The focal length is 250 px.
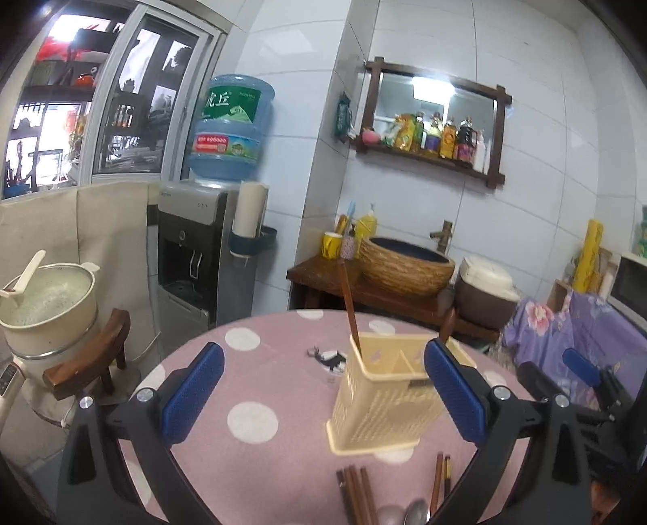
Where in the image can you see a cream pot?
[49, 303]

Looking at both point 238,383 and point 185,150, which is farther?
point 185,150

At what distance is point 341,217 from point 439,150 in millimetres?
573

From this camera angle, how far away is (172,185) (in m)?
0.703

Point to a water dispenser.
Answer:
(190,259)

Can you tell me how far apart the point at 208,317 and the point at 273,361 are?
1.578 ft

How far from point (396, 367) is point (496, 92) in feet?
4.434

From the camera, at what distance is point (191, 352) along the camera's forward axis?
37.0 centimetres

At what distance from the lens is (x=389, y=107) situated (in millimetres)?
1019

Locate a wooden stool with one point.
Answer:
[89,364]

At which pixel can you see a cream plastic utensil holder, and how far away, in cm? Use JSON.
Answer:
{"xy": [384, 404], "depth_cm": 21.7}

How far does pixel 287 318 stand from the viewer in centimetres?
56.1

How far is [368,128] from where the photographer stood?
40.29 inches

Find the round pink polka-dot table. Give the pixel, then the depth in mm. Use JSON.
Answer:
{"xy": [279, 376], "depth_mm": 377}

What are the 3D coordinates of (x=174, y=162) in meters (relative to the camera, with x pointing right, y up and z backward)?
(-0.605, 0.438, -0.795)

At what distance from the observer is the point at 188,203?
26.80 inches

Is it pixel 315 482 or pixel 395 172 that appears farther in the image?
pixel 395 172

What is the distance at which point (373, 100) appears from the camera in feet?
3.300

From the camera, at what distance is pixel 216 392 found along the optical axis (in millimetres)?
308

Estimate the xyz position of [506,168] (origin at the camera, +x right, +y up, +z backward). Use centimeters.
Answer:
(88.7, 50.3, -89.1)

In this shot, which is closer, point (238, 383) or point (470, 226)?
point (238, 383)

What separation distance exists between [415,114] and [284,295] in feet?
3.322
